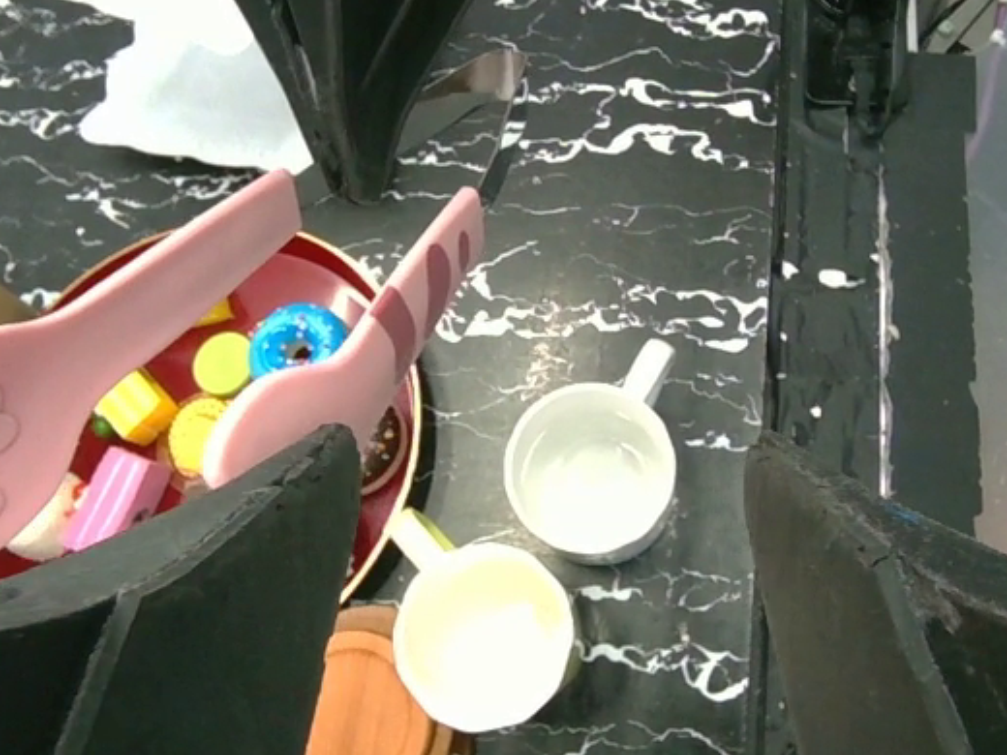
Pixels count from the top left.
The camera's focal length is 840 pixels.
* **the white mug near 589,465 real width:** 9 centimeters.
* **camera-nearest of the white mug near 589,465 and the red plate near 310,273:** The white mug.
